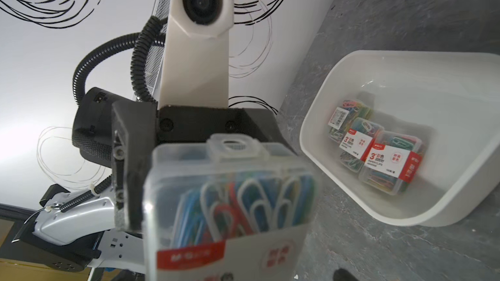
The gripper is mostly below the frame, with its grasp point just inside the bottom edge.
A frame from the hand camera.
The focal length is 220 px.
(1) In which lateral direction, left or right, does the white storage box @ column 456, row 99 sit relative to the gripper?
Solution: right
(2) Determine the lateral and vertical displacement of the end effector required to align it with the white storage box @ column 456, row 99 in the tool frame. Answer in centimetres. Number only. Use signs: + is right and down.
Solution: [24.6, -2.9]
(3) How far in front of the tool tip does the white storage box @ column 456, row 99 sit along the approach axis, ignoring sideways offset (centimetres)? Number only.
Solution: 18.1
